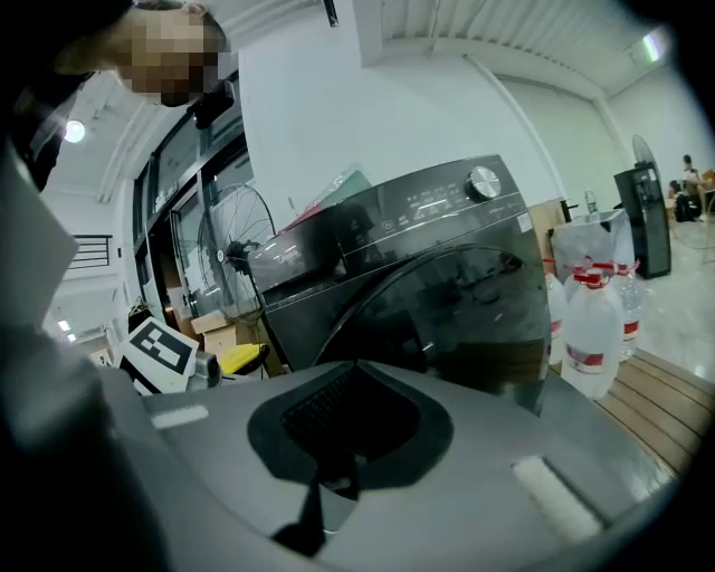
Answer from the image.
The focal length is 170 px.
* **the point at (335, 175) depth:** 99.8 cm
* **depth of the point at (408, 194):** 26.1 cm
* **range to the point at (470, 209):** 25.2 cm
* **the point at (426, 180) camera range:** 25.7 cm
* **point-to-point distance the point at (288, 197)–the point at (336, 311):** 106.8 cm
